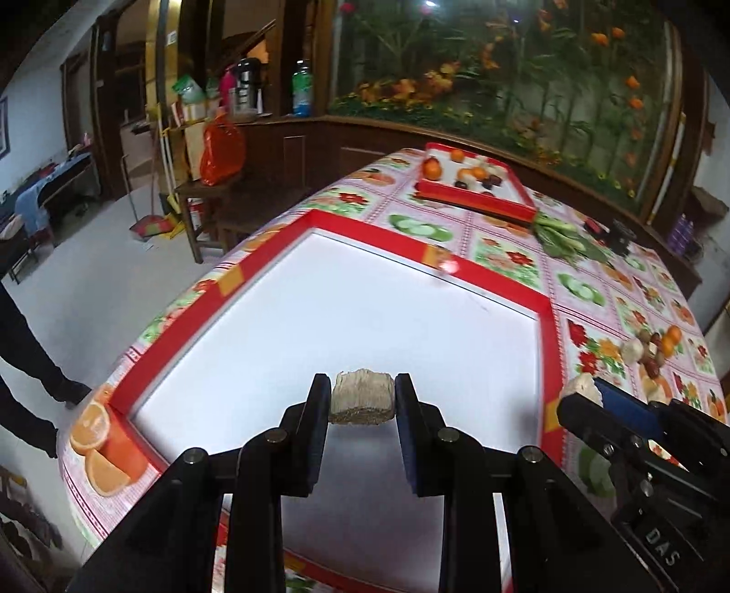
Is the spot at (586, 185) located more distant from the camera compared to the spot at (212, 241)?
No.
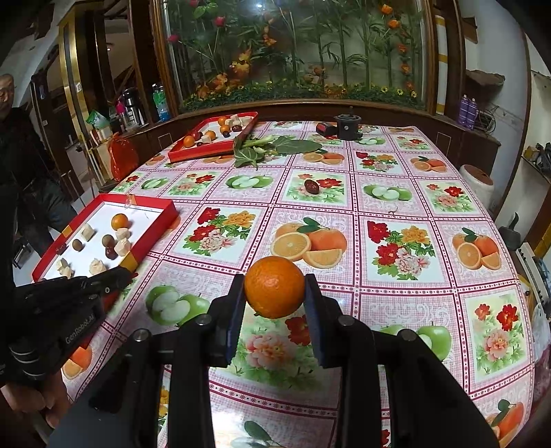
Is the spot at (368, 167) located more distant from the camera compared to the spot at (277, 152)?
No.
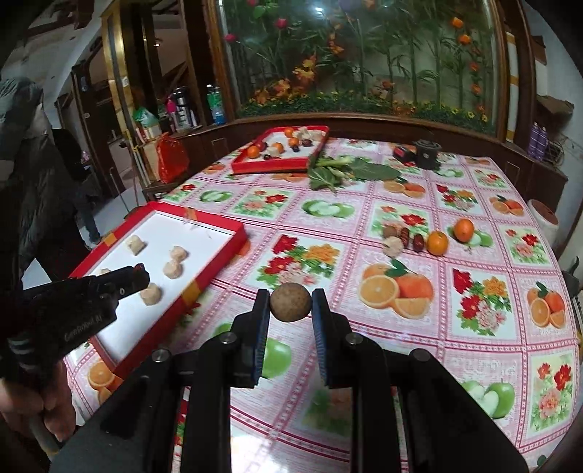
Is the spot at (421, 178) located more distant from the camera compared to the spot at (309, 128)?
No.
